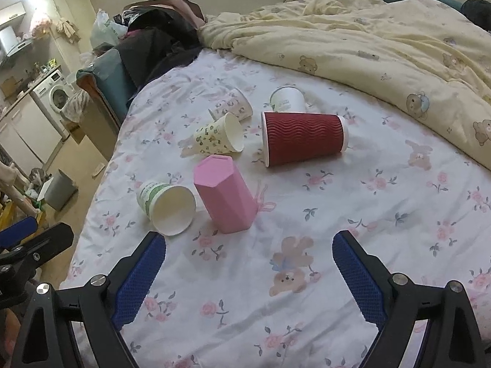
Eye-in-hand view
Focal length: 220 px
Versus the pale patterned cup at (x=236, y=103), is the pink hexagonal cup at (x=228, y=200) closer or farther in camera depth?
closer

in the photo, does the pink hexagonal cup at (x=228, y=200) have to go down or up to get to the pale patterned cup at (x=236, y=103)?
up

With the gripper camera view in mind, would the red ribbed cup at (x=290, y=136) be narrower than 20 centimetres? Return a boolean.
true

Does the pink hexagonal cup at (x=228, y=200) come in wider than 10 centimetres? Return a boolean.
false

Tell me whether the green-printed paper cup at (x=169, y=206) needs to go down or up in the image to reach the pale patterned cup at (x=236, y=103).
up

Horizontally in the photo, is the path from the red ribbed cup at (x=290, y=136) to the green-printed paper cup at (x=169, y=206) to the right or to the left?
left

